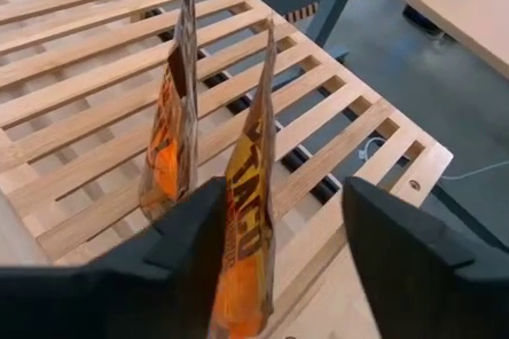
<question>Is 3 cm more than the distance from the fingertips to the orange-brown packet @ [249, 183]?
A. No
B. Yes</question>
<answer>B.</answer>
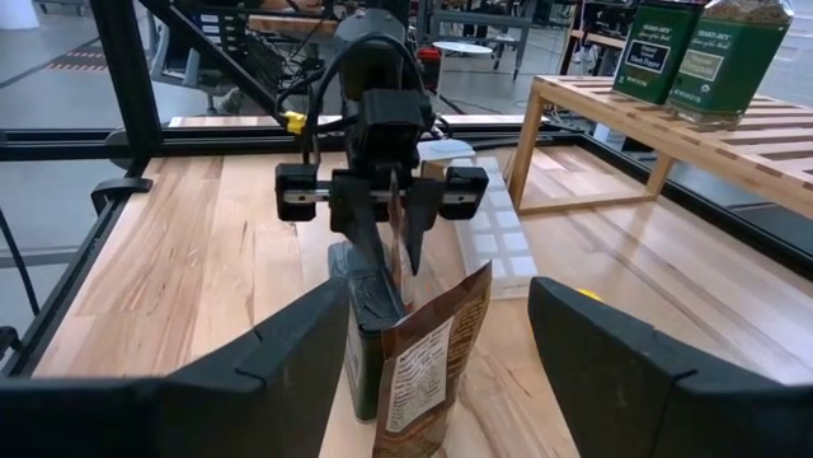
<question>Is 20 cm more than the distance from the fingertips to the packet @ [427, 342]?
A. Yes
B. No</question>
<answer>A.</answer>
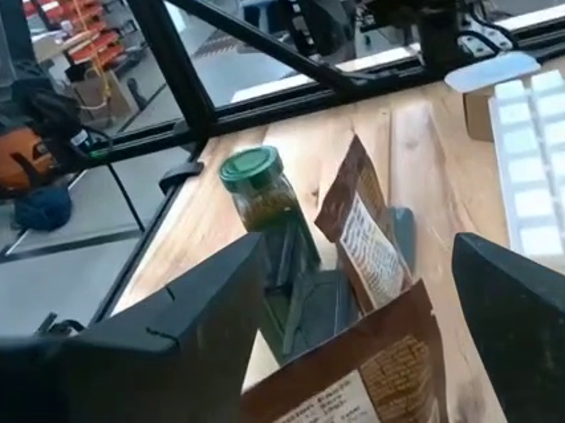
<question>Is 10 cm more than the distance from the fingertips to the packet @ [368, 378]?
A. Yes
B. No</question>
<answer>A.</answer>
